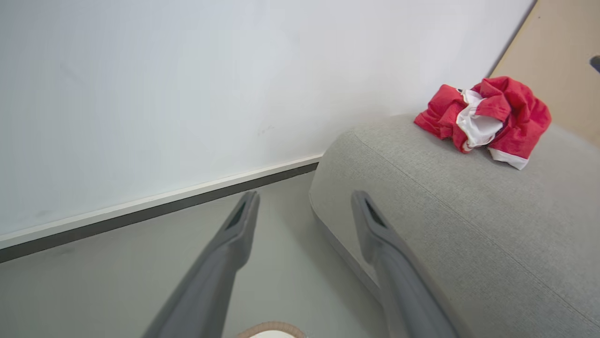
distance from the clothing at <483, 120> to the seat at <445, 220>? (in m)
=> 0.205 m.
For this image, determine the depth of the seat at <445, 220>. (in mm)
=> 352 mm.
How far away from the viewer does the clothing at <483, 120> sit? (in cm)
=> 40.3 cm.
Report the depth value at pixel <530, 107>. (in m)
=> 0.402 m.
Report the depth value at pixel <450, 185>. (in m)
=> 0.375 m.
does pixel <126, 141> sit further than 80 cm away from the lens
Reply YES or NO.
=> NO.
